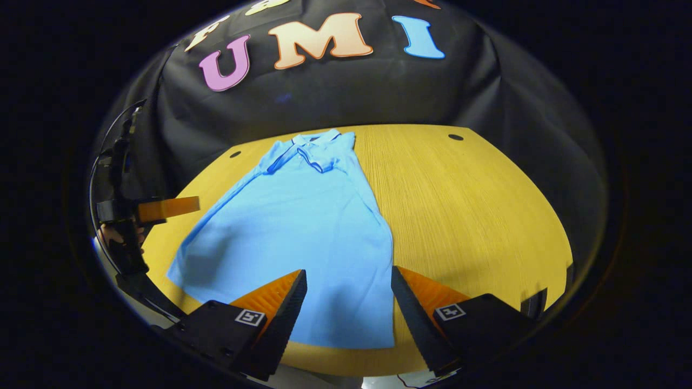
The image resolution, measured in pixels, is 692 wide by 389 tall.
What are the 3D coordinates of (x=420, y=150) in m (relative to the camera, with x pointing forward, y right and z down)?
(0.403, 0.193, -0.142)

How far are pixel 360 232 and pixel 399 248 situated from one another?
6.0 centimetres

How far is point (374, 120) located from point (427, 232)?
1.876ft

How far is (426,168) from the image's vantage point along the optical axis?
0.34 metres

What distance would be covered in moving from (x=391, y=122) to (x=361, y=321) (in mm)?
709

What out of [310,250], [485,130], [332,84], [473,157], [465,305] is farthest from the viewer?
[485,130]

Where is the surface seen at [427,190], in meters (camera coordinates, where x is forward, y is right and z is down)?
(0.280, 0.143, -0.017)

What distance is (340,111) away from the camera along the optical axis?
593 mm

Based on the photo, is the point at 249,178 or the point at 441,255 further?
the point at 249,178

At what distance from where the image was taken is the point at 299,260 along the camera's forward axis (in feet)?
0.68

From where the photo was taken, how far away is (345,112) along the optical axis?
59.7cm

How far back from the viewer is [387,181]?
31.3 cm

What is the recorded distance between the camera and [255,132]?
646 mm

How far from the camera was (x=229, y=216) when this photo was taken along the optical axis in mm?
283

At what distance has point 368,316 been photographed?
0.458 ft

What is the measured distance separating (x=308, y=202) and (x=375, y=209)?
4.54 inches

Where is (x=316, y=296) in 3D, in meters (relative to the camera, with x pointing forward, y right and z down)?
(0.164, -0.034, 0.125)

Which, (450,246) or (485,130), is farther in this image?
(485,130)

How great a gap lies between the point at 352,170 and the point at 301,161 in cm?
15.6

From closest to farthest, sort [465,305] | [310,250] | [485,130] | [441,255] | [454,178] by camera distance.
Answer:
[465,305]
[441,255]
[310,250]
[454,178]
[485,130]

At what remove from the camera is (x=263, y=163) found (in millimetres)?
413

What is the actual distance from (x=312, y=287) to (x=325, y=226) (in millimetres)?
104

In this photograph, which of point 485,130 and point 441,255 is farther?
point 485,130
